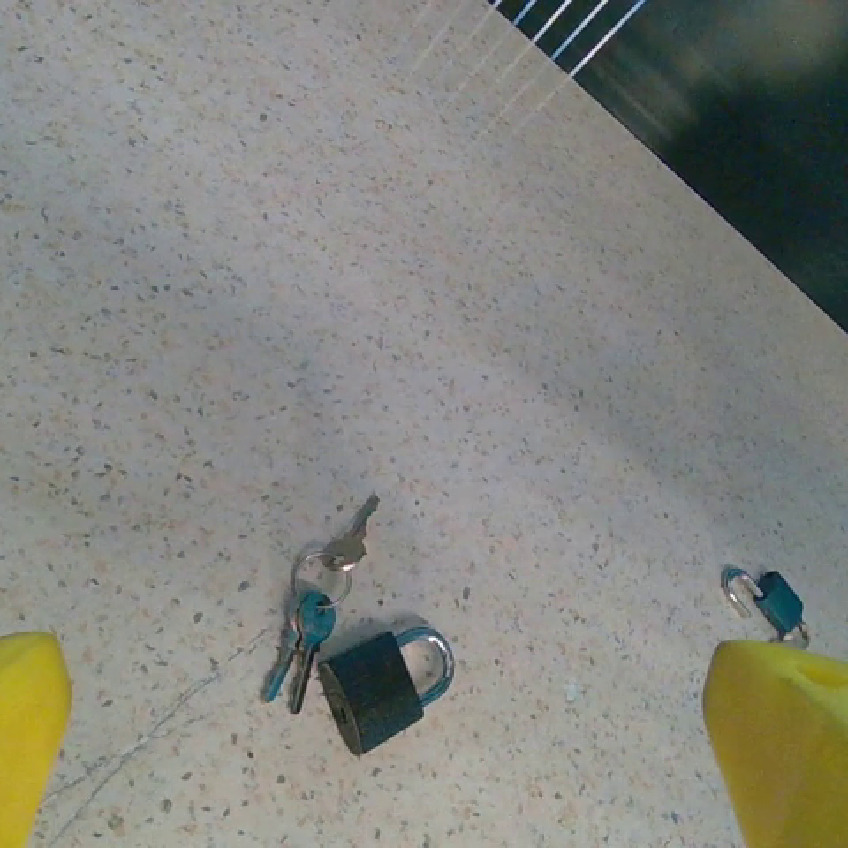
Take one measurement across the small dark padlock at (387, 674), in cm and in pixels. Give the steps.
Real size ≈ 3.1 cm
Edge pixels: (371, 640), (411, 723)
Apparent size = √((411 − 371)² + (723 − 640)²) = 92 px
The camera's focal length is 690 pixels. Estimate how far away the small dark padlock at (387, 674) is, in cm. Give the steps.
Distance = focal length × real size ÷ apparent size = 690 × 3.1 ÷ 92 = 23.2 cm
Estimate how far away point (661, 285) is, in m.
0.457
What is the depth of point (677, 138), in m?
0.516
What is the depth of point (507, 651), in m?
0.281
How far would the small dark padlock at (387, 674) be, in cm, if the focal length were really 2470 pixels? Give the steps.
Distance = focal length × real size ÷ apparent size = 2470 × 3.1 ÷ 92 = 83.2 cm
